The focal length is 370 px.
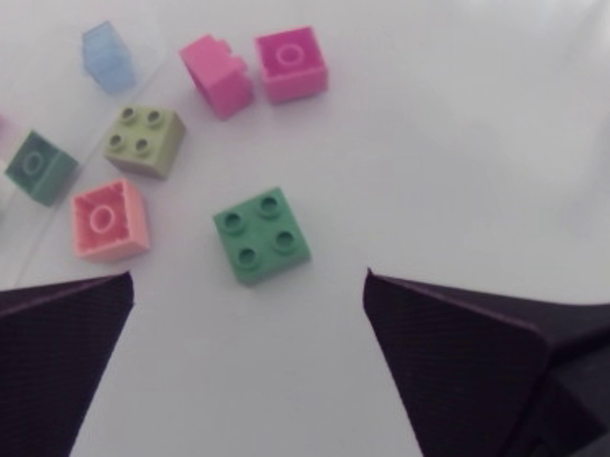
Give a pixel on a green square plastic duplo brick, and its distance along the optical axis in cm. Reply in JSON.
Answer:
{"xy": [263, 235], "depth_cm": 14.9}

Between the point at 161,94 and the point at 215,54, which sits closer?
the point at 215,54

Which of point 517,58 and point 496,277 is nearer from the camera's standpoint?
point 496,277

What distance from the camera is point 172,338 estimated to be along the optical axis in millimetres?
158

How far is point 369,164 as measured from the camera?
17.6cm

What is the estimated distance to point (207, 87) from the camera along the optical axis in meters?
0.156

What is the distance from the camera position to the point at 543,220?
0.539 ft

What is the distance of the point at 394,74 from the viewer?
18.8cm

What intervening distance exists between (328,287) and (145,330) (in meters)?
0.087

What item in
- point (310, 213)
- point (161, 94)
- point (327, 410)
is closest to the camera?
point (327, 410)

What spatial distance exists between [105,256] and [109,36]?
0.403 feet

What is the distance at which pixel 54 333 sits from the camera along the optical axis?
0.061 m

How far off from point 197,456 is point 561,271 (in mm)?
195

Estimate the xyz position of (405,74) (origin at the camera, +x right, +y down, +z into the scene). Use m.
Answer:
(0.058, -0.083, 0.188)

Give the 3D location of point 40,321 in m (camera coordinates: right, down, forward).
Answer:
(-0.049, 0.020, 0.056)

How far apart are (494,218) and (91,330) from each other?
6.75 inches

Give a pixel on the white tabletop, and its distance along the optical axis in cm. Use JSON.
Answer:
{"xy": [477, 115], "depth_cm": 18.0}

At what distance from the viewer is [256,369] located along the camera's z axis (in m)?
0.154

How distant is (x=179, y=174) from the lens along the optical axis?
179 millimetres
